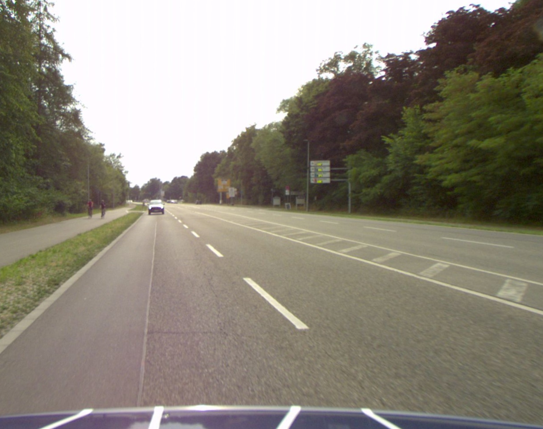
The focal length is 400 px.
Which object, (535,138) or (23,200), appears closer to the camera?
(535,138)

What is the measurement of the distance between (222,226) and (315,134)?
28227 millimetres

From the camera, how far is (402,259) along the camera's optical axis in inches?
452

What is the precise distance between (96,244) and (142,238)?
2.47 meters

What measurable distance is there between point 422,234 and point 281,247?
7425 mm

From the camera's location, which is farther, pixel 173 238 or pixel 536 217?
pixel 536 217

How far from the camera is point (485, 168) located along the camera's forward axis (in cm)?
2756

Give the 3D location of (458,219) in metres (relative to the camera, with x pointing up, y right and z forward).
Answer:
(-0.26, 11.03, 29.86)

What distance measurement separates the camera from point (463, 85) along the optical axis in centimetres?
2486

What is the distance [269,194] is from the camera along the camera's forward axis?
79.3 m

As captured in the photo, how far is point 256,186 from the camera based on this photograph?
80619 mm

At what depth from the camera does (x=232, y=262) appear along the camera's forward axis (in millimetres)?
10416

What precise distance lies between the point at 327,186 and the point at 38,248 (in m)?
40.5

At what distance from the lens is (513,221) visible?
83.6 ft

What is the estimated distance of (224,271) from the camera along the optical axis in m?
9.03

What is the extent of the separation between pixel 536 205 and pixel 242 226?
45.8ft

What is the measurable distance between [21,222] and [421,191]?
27905 millimetres

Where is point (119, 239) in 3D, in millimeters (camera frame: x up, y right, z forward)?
(-1119, -6673, 16625)

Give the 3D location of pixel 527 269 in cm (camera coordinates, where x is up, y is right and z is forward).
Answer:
(-113, 501, 1021)

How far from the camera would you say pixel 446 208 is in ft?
106

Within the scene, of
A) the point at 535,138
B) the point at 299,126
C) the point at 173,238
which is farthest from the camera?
the point at 299,126

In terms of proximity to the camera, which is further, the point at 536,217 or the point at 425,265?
the point at 536,217

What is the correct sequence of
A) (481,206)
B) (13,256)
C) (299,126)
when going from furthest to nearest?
1. (299,126)
2. (481,206)
3. (13,256)
